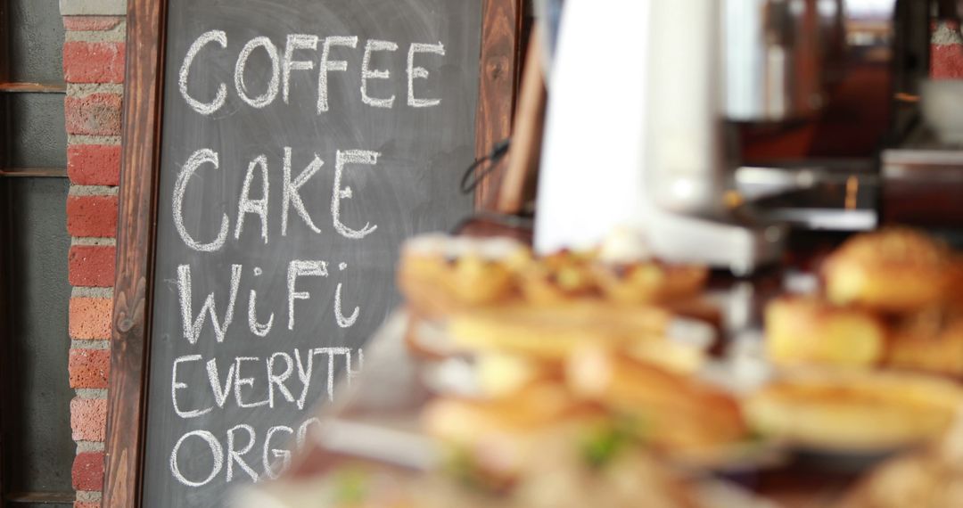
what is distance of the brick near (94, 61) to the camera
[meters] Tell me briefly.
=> About 2.5 meters.
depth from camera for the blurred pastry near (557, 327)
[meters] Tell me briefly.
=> Somewhere near 1.1 meters.
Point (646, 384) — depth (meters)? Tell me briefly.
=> 1.0 meters from the camera.
